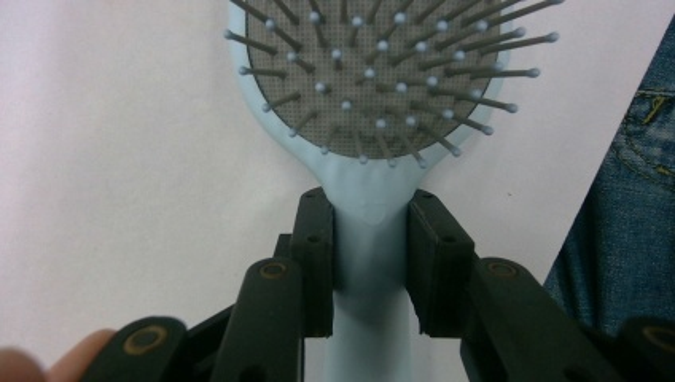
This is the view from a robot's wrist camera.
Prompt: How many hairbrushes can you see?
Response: One

Prompt: Determine whether the spot at (x=605, y=260) or the hairbrush near (x=370, y=198) is closer to the camera.
Response: the hairbrush near (x=370, y=198)

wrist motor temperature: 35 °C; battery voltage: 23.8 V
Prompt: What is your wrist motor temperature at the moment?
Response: 35 °C

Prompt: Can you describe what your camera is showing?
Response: A light blue hairbrush is held between two black gripper fingers over a white surface, with blue denim at the right and part of a person's hand at the lower left.

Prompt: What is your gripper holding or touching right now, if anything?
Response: My gripper is holding the light blue handle of a hairbrush.

